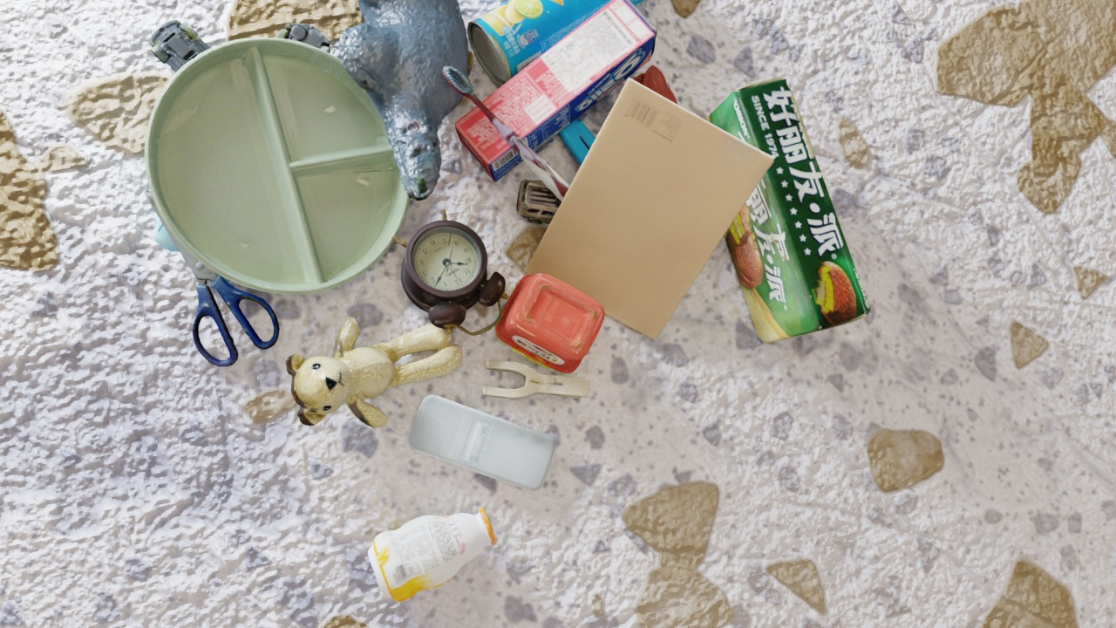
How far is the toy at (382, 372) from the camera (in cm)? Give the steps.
Endpoints: (287, 360), (459, 365)
True size ≈ 15.7 cm
Size in the image = √((459 − 287)² + (365 − 360)²) = 172 px
Focal length ≈ 800 px
Depth = focal length × true size ÷ size in the image = 800 × 15.7 ÷ 172 = 73.0 cm
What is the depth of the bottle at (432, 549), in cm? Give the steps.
Endpoints: (374, 574), (491, 523)
True size ≈ 11.4 cm
Size in the image = √((491 − 374)² + (574 − 523)²) = 128 px
Depth = focal length × true size ÷ size in the image = 800 × 11.4 ÷ 128 = 71.2 cm
